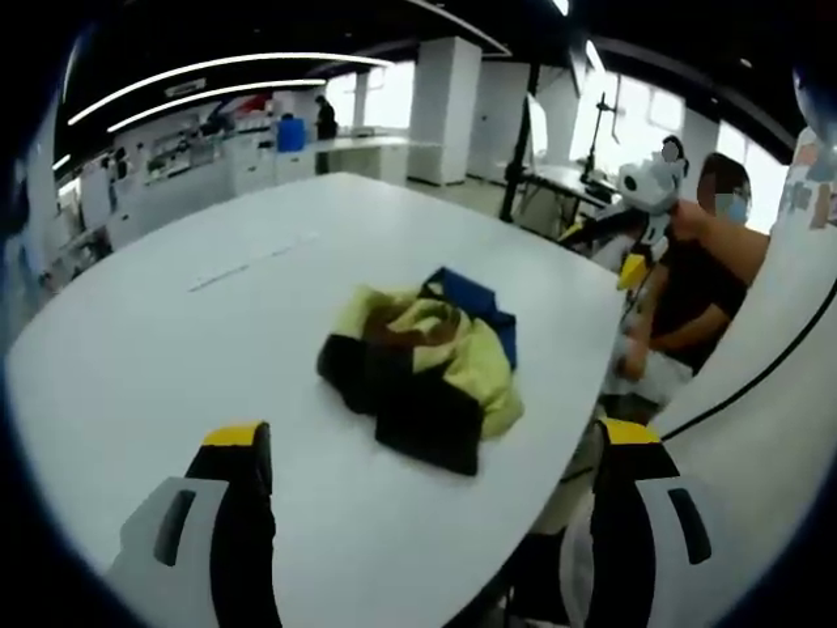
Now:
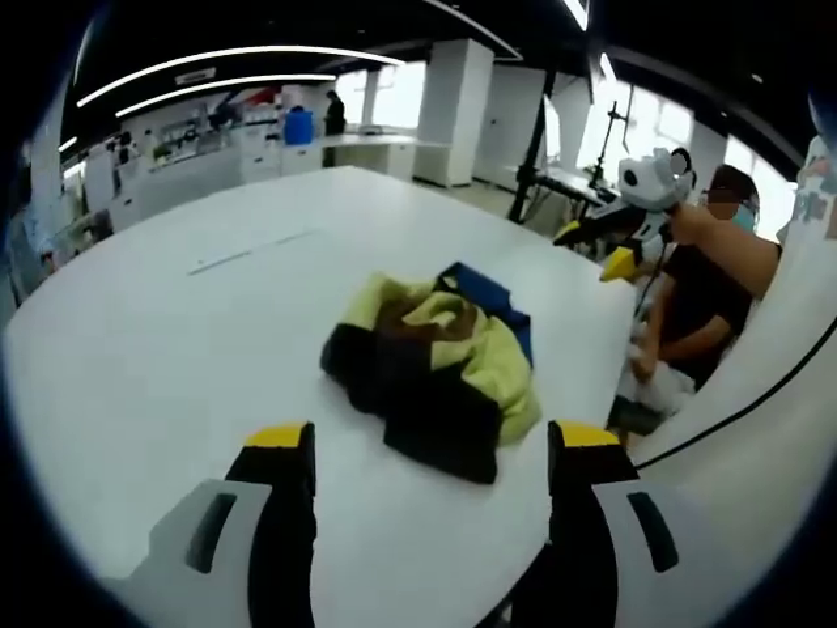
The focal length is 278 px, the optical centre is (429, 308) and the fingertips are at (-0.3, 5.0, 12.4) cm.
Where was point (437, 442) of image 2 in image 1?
[423, 438]
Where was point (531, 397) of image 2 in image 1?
[512, 394]
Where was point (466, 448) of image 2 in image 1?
[448, 443]
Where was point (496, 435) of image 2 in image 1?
[477, 430]
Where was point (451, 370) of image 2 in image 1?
[433, 373]
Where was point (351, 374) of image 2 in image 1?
[343, 379]
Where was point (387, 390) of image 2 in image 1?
[376, 393]
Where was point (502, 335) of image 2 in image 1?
[485, 336]
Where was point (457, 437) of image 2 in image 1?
[441, 433]
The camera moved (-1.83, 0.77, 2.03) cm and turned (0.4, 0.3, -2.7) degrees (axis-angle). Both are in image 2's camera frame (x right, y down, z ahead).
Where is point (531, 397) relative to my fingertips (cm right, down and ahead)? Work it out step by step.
Same point in image 1: (512, 394)
Lens distortion: too large to triangulate
Depth by eye ≈ 23.1 cm
Right of the camera ≈ 9.3 cm
Down from the camera ≈ 8.0 cm
From the fingertips = (right, down, depth) - fingertips = (9.3, 8.0, 23.1) - (-0.3, 5.0, 12.4) = (9.6, 3.0, 10.7) cm
If I closed now, would that point be between the fingertips? no
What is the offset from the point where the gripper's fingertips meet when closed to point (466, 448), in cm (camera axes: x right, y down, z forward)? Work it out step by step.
Same point in image 1: (448, 443)
Lens distortion: too large to triangulate
Depth by eye ≈ 20.2 cm
Right of the camera ≈ 3.0 cm
Down from the camera ≈ 11.2 cm
From the fingertips = (right, down, depth) - fingertips = (3.0, 11.2, 20.2) - (-0.3, 5.0, 12.4) = (3.3, 6.2, 7.8) cm
If I closed now, would that point be between the fingertips? no
